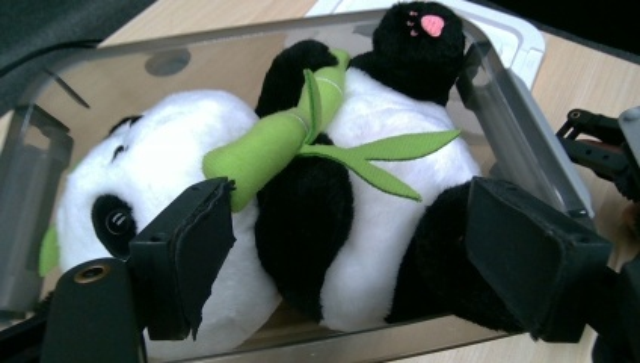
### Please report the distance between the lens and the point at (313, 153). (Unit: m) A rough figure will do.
I'd estimate 0.13 metres.

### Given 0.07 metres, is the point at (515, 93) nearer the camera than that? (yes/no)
no

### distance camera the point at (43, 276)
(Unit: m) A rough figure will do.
The point at (43, 276) sits about 0.14 metres away.

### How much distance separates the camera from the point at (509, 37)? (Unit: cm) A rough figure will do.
Approximately 34 centimetres.

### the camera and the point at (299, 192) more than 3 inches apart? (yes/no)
yes

